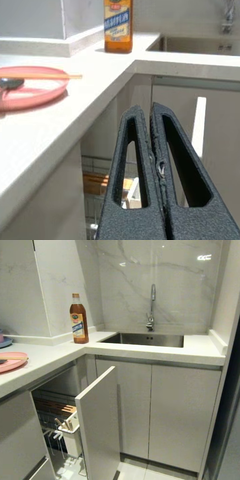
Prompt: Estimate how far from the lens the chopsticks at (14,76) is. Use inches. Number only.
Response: 22.2

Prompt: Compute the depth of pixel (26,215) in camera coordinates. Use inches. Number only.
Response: 16.0

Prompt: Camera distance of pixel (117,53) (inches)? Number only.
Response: 35.5

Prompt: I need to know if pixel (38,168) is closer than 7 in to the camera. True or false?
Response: false

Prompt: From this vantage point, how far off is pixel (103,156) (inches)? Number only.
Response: 35.9

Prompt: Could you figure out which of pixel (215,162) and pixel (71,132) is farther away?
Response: pixel (215,162)

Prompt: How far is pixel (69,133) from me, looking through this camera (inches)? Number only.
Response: 17.6

